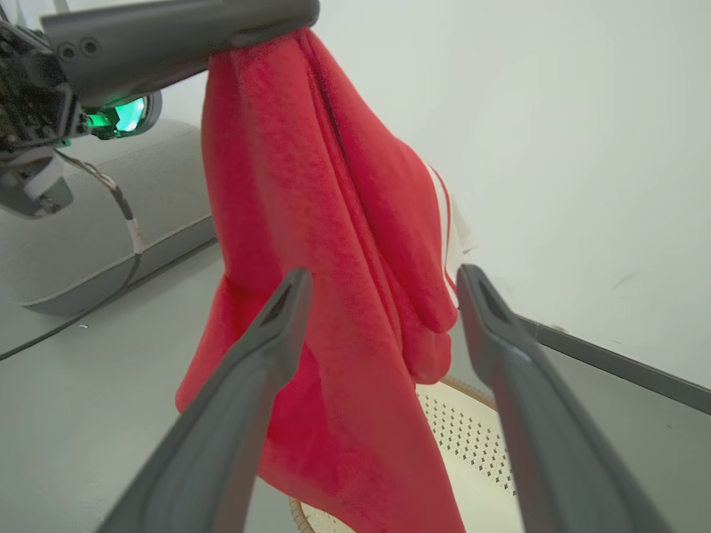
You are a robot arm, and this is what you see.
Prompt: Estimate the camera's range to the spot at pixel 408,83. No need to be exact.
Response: 55 cm

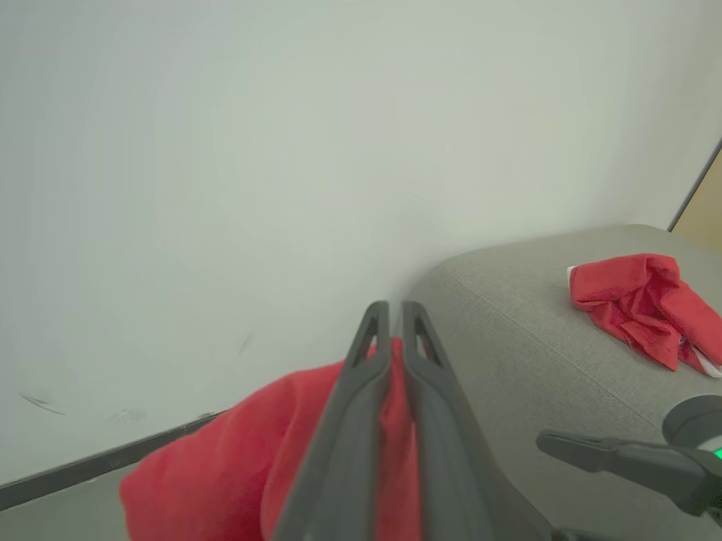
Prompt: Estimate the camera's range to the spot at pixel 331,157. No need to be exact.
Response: 48 cm

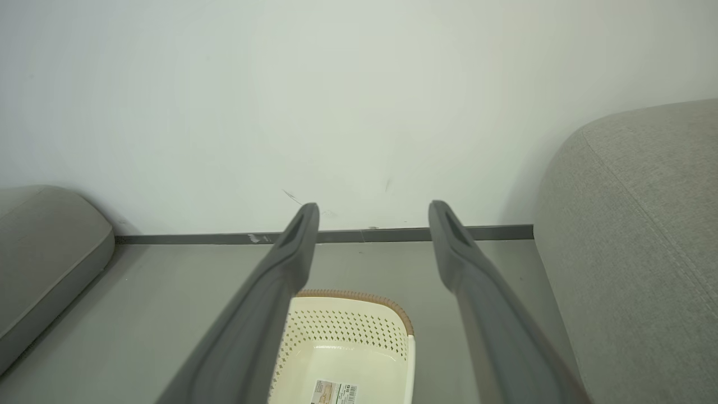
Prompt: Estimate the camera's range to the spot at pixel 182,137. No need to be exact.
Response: 65 cm

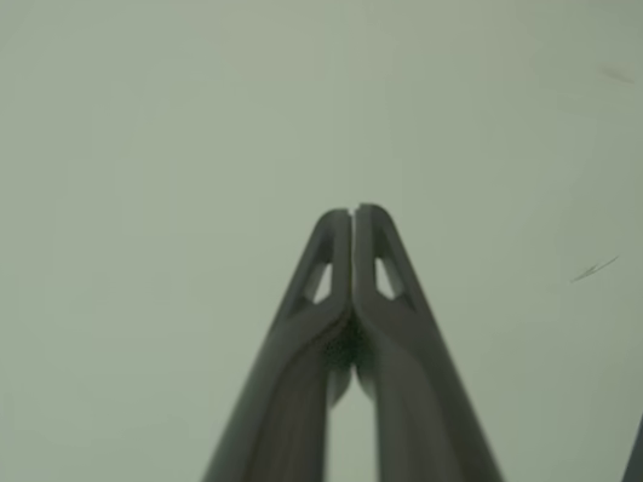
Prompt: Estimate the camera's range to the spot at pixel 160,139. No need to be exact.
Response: 54 cm

